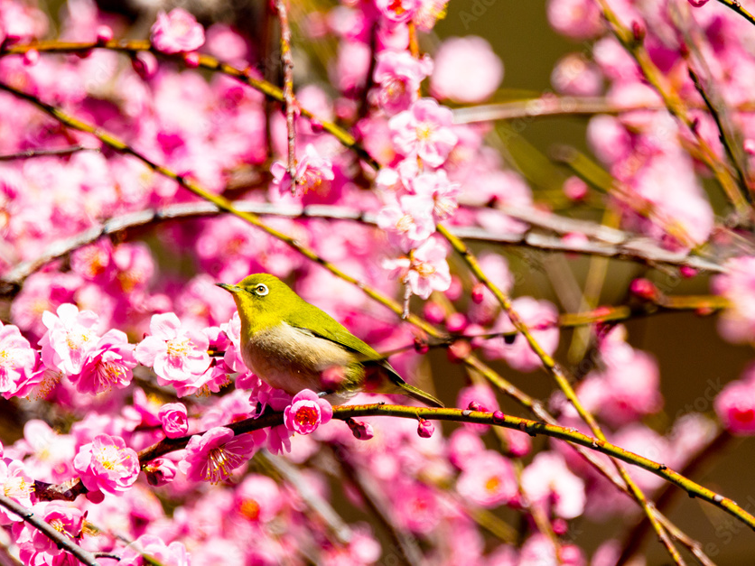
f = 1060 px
In the real world, the longest dimension of the bird @ 308,346 is about 11.3 cm.
In this image, the depth of the bird @ 308,346 is roughly 45.7 cm.
The bird @ 308,346 has a width of 3.8 cm.
